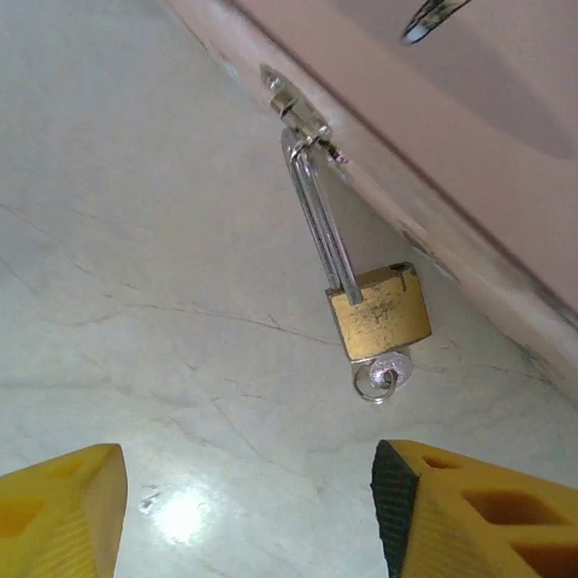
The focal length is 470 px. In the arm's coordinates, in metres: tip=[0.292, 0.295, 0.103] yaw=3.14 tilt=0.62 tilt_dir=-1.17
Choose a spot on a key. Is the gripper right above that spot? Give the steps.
Key: at (383, 377)
Where the gripper would land: (313, 406)
Offset right in the image ≈ 0.026 m
Offset up in the image ≈ 0.011 m
Image right, in the arm's axes = (cos(yaw), sin(yaw)) = (cos(3.14), sin(3.14)) = (-1.000, 0.002)
Image up, in the arm's axes = (-sin(yaw), cos(yaw)) = (-0.002, -1.000)
Move = offset right × image right + offset up × image up = 0.026 × (-1.000, 0.002) + 0.011 × (-0.002, -1.000) = (-0.026, -0.011) m
Target = tip + move = (0.292, 0.295) + (-0.026, -0.011) = (0.266, 0.284) m
Distance to move = √((-0.026)² + (-0.011)²) = 0.028 m
Lined up (within 0.02 m)? 0.028 ≥ 0.02, so no
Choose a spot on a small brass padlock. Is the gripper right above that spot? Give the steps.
Small brass padlock: at (381, 313)
Where the gripper would land: (313, 406)
Offset right in the image ≈ 0.026 m
Offset up in the image ≈ 0.033 m
Image right, in the arm's axes = (cos(yaw), sin(yaw)) = (cos(3.14), sin(3.14)) = (-1.000, 0.002)
Image up, in the arm's axes = (-sin(yaw), cos(yaw)) = (-0.002, -1.000)
Move = offset right × image right + offset up × image up = 0.026 × (-1.000, 0.002) + 0.033 × (-0.002, -1.000) = (-0.026, -0.033) m
Target = tip + move = (0.292, 0.295) + (-0.026, -0.033) = (0.266, 0.262) m
Distance to move = √((-0.026)² + (-0.033)²) = 0.042 m
Lined up (within 0.02 m)? 0.042 ≥ 0.02, so no
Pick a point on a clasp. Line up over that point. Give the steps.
Clasp: at (296, 108)
Where the gripper would land: (313, 406)
Offset right in the image ≈ 0.009 m (measured in the arm's xy plane; from this camera angle, the point appears left of the landing spot)
Offset up in the image ≈ 0.081 m
Image right, in the arm's axes = (cos(yaw), sin(yaw)) = (cos(3.14), sin(3.14)) = (-1.000, 0.002)
Image up, in the arm's axes = (-sin(yaw), cos(yaw)) = (-0.002, -1.000)
Move = offset right × image right + offset up × image up = 0.009 × (-1.000, 0.002) + 0.081 × (-0.002, -1.000) = (-0.009, -0.081) m
Target = tip + move = (0.292, 0.295) + (-0.009, -0.081) = (0.283, 0.214) m
Distance to move = √((-0.009)² + (-0.081)²) = 0.081 m
Lined up to begin with (within 0.02 m)? 0.081 ≥ 0.02, so no
